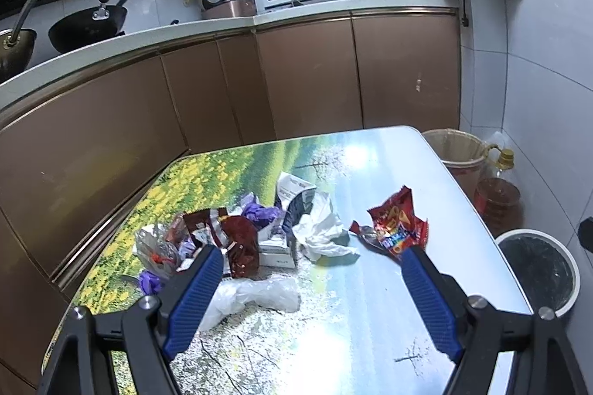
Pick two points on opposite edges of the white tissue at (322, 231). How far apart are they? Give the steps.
True span ≈ 5.4 cm
Endpoints: (299, 244), (340, 222)
Apparent span = √((340 - 299)² + (244 - 222)²) = 47 px
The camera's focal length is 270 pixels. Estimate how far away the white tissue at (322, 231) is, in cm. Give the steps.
Distance = focal length × true span / apparent span = 270 × 5.4 / 47 = 31.0 cm
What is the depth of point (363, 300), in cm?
23.7
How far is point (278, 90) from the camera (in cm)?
123.4
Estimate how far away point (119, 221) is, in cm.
51.4
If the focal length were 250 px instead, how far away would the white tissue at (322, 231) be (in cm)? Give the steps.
Distance = focal length × true span / apparent span = 250 × 5.4 / 47 = 28.7 cm
